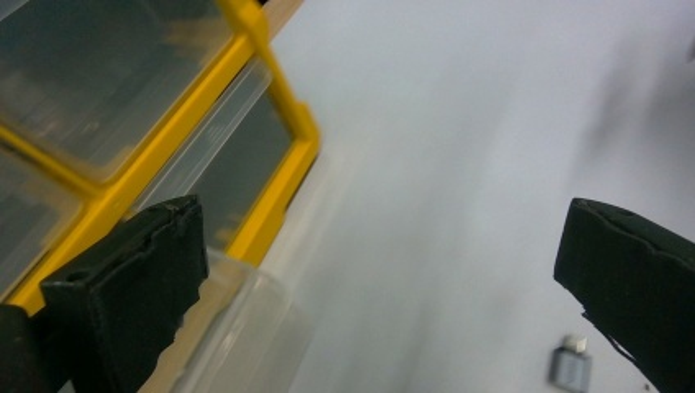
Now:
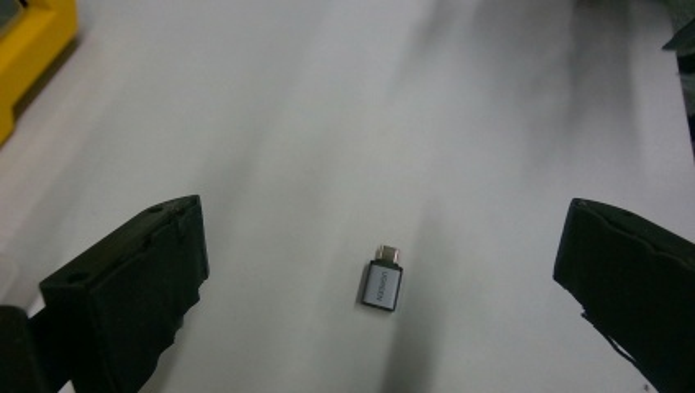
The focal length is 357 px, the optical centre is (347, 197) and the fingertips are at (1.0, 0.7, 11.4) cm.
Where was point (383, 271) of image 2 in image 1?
[568, 359]
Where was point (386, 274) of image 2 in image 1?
[571, 362]
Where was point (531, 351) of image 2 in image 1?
out of view
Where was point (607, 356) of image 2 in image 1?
out of view
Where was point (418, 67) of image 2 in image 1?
[591, 165]
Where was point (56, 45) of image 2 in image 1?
[308, 163]
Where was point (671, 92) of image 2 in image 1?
out of view
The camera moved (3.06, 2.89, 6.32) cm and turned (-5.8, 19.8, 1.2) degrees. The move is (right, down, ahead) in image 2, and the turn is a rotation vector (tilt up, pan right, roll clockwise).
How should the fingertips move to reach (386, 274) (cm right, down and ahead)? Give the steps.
In image 1: (571, 362)
Lens distortion: small, but there's too little parallax to triangulate reliably
Depth ~ 14.9 cm
Right of the camera = (x - centre x) * depth / focal length = (386 - 347) * 14.9 / 357 = 1.6 cm
Down from the camera = (y - centre y) * depth / focal length = (274 - 197) * 14.9 / 357 = 3.2 cm
Offset = (right, down, depth) - fingertips = (1.6, 3.2, 14.9) - (1.0, 0.7, 11.4) = (0.6, 2.5, 3.5) cm
If I closed now, would that point be between the fingertips? no
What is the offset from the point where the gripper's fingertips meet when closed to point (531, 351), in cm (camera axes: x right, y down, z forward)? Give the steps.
In image 1: out of view, so can't triangulate
Depth ~ 14.4 cm
Right of the camera = (x - centre x) * depth / focal length = (531 - 347) * 14.4 / 357 = 7.4 cm
Down from the camera = (y - centre y) * depth / focal length = (351 - 197) * 14.4 / 357 = 6.2 cm
Offset = (right, down, depth) - fingertips = (7.4, 6.2, 14.4) - (1.0, 0.7, 11.4) = (6.4, 5.5, 3.0) cm
If I closed now, would that point be between the fingertips? no
